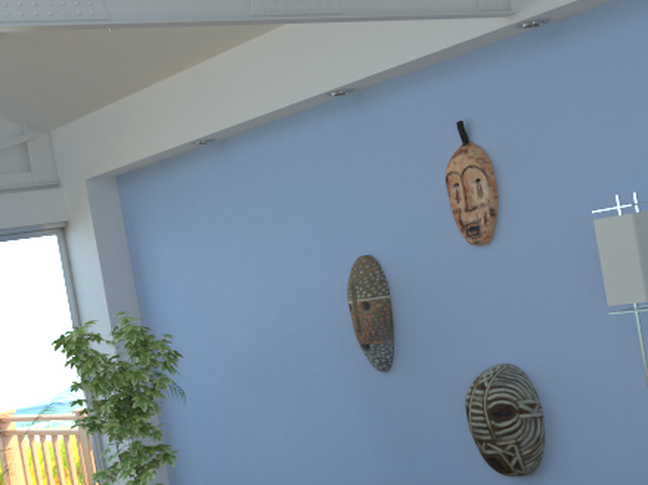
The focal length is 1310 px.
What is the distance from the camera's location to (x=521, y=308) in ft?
17.0

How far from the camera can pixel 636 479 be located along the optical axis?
4800 mm

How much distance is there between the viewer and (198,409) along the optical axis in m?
7.35

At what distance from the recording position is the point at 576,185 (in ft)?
16.0

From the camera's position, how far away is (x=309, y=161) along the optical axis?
621 cm

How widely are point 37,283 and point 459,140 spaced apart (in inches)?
136

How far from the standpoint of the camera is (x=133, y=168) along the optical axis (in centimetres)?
752

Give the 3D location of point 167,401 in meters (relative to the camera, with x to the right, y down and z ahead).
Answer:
(-0.91, 0.93, 7.63)

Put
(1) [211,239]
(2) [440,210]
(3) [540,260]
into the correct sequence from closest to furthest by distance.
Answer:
(3) [540,260] → (2) [440,210] → (1) [211,239]

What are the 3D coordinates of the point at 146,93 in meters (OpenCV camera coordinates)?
(-0.93, -0.78, 6.96)

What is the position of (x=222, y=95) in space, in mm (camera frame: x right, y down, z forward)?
(-492, -711, 6372)

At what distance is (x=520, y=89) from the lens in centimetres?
505

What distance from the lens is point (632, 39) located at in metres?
4.58

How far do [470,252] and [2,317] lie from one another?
3.44 metres

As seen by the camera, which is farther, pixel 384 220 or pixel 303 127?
pixel 303 127

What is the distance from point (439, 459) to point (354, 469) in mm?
639

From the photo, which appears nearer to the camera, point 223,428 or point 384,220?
point 384,220

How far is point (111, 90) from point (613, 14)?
3.25 meters

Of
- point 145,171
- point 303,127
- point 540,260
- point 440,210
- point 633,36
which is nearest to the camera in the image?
point 633,36

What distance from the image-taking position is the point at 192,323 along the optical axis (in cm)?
728

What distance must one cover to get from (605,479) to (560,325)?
614 mm

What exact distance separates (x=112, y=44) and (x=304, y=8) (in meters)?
2.41

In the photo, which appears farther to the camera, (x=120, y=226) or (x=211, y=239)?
(x=120, y=226)
